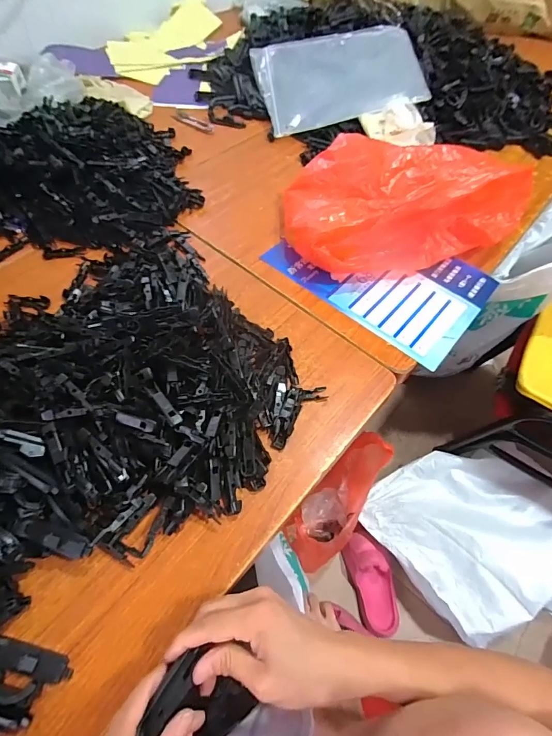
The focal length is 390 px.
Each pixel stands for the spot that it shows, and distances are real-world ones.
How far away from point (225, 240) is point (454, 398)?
97.6 cm

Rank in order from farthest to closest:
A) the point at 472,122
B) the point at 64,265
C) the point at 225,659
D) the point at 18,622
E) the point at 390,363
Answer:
the point at 472,122
the point at 64,265
the point at 390,363
the point at 18,622
the point at 225,659

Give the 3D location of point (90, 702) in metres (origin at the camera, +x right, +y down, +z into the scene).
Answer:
(-0.142, 0.256, 0.296)

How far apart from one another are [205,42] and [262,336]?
3.028 feet

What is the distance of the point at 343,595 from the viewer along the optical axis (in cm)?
85.7

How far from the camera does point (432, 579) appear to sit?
77.4 cm

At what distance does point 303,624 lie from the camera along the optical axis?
27.1 centimetres

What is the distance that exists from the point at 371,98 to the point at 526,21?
755 mm

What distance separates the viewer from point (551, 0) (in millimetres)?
1004

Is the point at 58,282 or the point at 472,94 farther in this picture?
the point at 472,94

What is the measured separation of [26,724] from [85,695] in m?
0.041

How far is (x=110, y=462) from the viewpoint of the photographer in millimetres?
346

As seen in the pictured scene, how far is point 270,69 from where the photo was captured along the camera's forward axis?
765 millimetres

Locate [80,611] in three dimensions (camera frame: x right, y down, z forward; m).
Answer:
(-0.166, 0.206, 0.327)

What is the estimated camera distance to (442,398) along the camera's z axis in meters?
1.262

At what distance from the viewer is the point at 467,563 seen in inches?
30.84

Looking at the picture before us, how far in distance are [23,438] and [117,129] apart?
552 mm

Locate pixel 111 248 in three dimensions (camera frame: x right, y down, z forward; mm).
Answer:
(-233, -169, 548)

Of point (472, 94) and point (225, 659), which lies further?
point (472, 94)

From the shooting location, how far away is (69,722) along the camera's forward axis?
0.291 metres

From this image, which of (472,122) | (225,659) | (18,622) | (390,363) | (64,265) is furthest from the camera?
(472,122)

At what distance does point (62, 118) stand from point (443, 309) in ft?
2.158

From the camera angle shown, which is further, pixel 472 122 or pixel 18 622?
pixel 472 122
